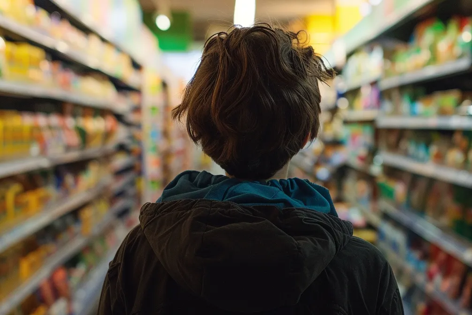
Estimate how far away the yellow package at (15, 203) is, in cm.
264.8
